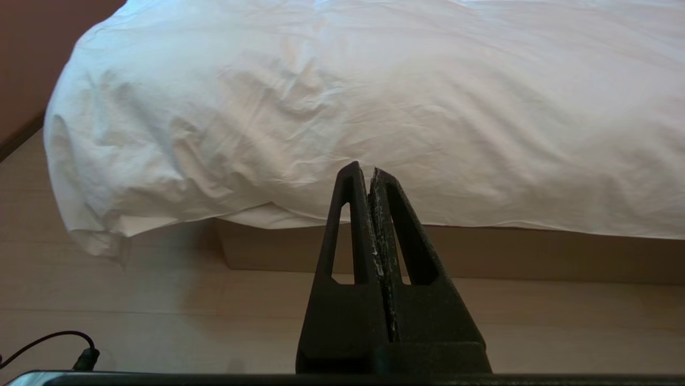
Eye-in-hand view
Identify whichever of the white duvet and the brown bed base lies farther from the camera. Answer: The brown bed base
